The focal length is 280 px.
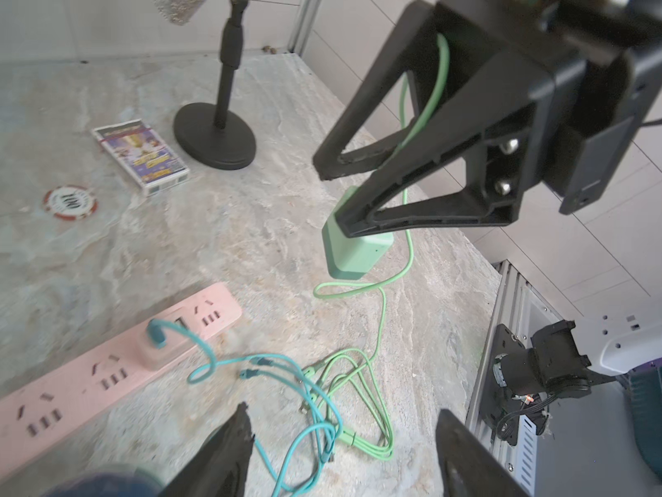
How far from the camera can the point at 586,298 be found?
62.4 cm

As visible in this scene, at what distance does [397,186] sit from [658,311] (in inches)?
15.17

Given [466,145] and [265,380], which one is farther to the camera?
[265,380]

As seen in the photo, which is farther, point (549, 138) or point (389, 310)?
point (389, 310)

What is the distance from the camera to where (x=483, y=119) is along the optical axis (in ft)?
0.313

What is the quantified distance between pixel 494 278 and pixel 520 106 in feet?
2.018

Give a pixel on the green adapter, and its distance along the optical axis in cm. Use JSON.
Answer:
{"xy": [357, 250], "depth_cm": 15.8}

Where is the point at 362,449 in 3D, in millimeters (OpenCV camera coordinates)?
(35, 208, 295)

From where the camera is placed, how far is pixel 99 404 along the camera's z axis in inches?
8.35

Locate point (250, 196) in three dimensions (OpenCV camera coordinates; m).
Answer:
(-0.115, -0.070, 0.411)

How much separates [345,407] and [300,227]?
236 mm

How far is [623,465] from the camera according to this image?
1.593 ft

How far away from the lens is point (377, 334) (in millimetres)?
390

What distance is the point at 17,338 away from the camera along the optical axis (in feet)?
0.762

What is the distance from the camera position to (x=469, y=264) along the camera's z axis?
1.935ft

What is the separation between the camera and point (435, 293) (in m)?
0.493

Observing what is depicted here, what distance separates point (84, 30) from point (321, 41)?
468 mm

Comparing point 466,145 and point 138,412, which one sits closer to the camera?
point 466,145
